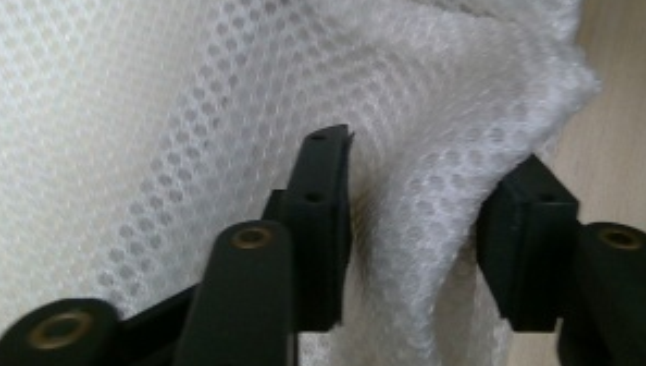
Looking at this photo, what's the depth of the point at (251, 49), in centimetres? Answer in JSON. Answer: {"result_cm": 10.6}
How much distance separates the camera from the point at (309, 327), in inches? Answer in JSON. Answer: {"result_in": 3.0}
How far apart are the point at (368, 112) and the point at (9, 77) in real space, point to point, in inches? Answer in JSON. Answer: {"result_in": 3.4}
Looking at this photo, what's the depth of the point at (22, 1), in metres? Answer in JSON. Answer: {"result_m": 0.117}
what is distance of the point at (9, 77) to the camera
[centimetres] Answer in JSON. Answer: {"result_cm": 11.9}
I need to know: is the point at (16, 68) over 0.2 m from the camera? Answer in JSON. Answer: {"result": false}
